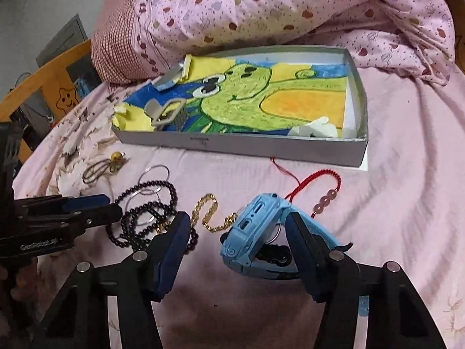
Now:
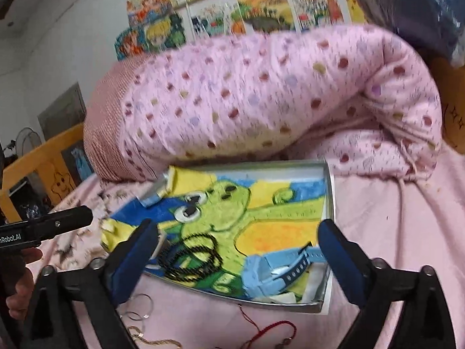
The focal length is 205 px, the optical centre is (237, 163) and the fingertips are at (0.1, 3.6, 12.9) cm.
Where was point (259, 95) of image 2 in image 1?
out of view
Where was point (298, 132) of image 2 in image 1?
[319, 19]
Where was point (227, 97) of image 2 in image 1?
out of view
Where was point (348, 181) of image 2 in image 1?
[367, 70]
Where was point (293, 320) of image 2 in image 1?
[335, 170]
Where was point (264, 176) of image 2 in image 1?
[284, 60]
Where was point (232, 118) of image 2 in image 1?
[255, 0]
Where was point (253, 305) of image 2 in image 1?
[289, 149]
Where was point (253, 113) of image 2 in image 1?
out of view
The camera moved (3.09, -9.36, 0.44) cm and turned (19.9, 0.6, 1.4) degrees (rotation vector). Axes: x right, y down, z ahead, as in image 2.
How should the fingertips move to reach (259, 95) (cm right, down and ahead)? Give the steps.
Same point in image 1: out of view, so can't triangulate
Estimated depth ≈ 31.1 cm
Right of the camera ≈ 3.4 cm
Down from the camera ≈ -10.8 cm
Offset = (right, down, depth) - fingertips = (3.4, -10.8, 31.1) - (0.1, 3.6, 12.9) = (3.3, -14.4, 18.2) cm
Between the fingers? no
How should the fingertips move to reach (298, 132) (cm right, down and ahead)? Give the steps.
Same point in image 1: (319, 19)
Lens distortion: too large to triangulate
Estimated depth ≈ 33.6 cm
Right of the camera ≈ 10.4 cm
Down from the camera ≈ -5.4 cm
Offset = (right, down, depth) - fingertips = (10.4, -5.4, 33.6) - (0.1, 3.6, 12.9) = (10.3, -9.0, 20.7) cm
Between the fingers? no
